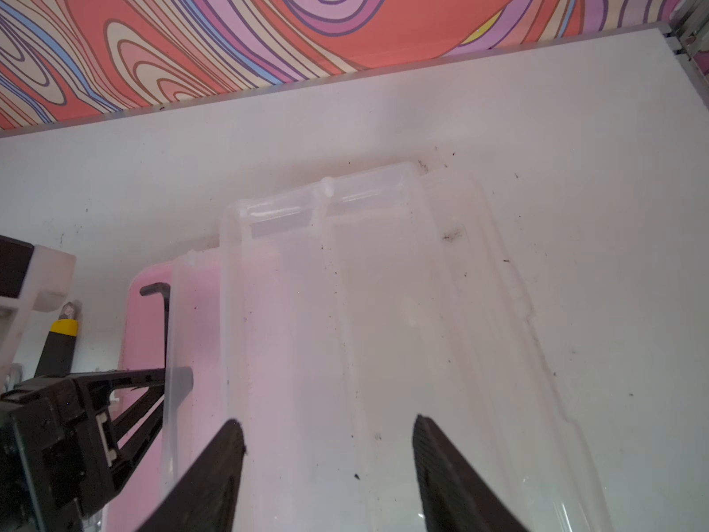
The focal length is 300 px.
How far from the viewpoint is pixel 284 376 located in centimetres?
28.9

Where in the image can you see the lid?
(375, 299)

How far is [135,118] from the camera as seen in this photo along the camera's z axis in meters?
0.451

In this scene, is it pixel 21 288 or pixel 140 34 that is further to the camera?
pixel 140 34

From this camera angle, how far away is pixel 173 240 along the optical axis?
0.363 m

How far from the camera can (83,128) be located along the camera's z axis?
0.457m

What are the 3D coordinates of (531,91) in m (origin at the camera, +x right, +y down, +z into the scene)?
(0.217, -0.202, 0.396)

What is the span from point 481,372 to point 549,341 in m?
0.068

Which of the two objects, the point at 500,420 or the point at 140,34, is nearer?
the point at 500,420

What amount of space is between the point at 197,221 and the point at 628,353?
1.529ft

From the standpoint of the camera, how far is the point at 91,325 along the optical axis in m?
0.331

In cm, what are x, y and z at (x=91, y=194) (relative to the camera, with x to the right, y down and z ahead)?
(-39.3, -10.0, 40.3)

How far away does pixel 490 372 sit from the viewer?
0.941ft

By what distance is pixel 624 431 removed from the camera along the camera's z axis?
266 millimetres

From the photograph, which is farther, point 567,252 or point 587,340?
point 567,252

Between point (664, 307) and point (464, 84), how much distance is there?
312 millimetres

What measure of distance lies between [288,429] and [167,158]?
389mm

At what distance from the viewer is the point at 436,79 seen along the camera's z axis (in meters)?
0.417
